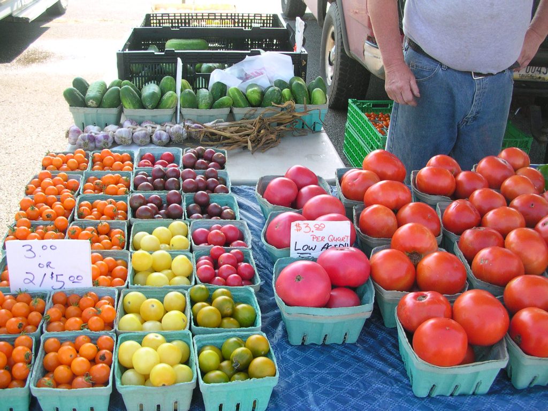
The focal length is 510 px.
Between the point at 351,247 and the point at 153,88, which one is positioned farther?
the point at 153,88

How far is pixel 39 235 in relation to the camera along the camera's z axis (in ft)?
6.66

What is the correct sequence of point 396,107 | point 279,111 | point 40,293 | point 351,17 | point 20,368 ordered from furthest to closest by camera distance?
1. point 351,17
2. point 279,111
3. point 396,107
4. point 40,293
5. point 20,368

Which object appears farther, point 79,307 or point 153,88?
point 153,88

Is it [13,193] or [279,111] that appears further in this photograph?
[13,193]

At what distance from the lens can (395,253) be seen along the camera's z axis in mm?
1667

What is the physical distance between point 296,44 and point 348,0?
1342 millimetres

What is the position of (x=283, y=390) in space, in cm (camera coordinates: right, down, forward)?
(3, 54, 150)

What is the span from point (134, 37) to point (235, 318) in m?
3.43

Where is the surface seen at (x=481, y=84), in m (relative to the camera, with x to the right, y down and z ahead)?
(0.98, -0.57, 2.43)

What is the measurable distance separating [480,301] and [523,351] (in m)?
0.19

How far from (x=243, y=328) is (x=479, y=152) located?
1704 millimetres

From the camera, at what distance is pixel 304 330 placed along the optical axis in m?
1.62

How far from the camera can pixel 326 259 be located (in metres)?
1.68

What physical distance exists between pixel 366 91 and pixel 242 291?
4513 millimetres

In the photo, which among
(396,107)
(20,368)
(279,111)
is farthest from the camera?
(279,111)

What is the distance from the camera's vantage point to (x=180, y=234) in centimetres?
209

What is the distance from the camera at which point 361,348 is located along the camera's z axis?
1665 mm

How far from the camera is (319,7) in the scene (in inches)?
269

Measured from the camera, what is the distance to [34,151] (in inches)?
189

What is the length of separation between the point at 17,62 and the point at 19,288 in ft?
22.0

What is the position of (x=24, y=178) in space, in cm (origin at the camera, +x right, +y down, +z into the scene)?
(-212, -23, 436)

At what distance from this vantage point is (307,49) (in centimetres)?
836
